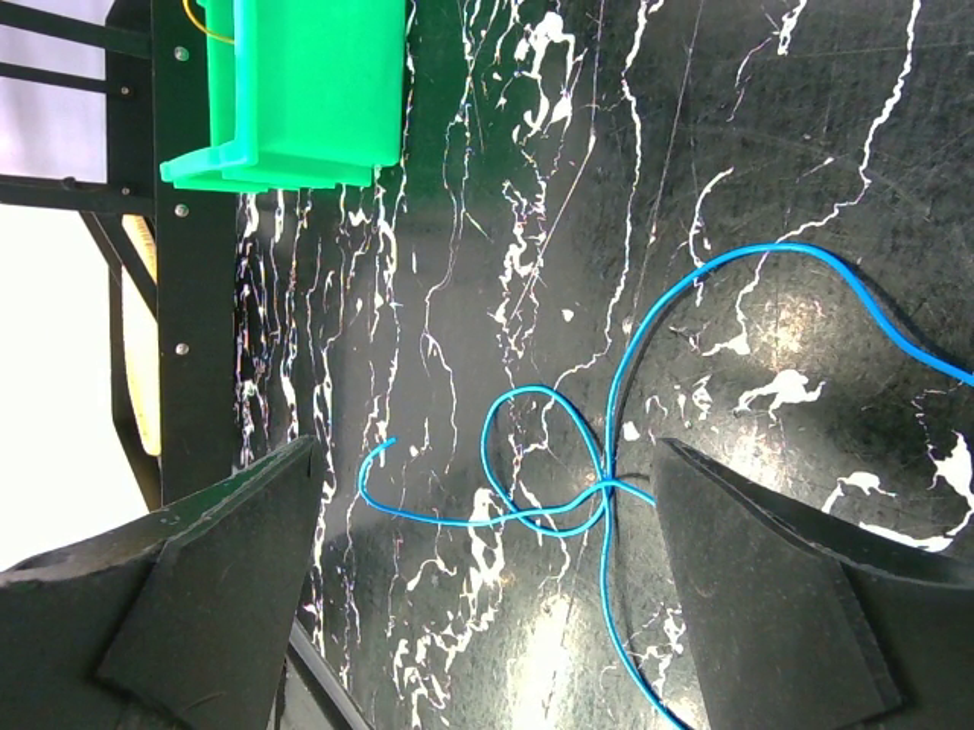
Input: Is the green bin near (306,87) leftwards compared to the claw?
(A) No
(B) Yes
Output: B
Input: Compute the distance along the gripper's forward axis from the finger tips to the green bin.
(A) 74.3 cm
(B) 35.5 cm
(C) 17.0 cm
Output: C
